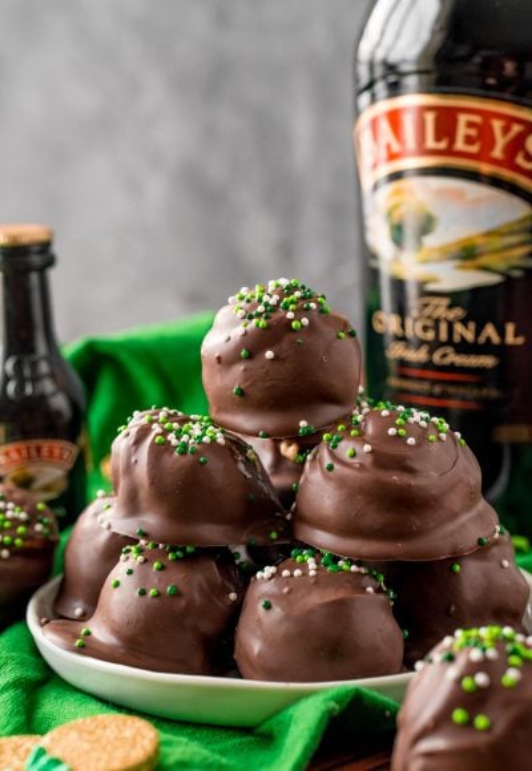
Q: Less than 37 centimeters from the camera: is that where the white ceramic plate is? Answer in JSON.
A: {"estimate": false}
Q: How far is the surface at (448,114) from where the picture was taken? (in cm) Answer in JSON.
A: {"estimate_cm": 61.0}
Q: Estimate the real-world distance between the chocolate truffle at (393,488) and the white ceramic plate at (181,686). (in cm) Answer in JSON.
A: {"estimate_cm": 7.6}
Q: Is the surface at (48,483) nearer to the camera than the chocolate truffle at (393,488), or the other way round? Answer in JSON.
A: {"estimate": "chocolate truffle at (393,488)"}
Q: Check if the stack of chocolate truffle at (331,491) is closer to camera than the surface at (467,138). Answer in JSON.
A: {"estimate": true}
